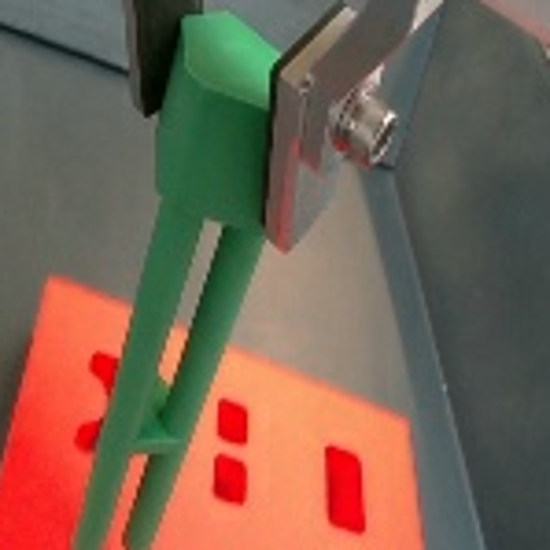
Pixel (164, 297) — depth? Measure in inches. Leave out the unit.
5.9

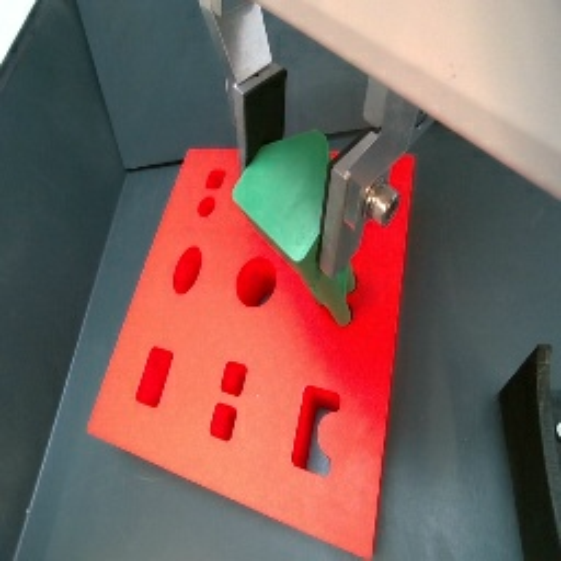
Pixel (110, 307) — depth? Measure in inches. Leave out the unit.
15.3

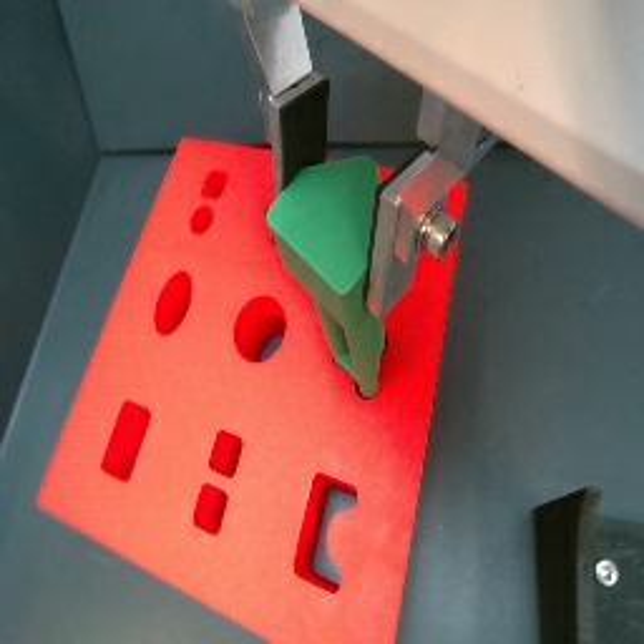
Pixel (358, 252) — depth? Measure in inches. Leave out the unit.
5.3

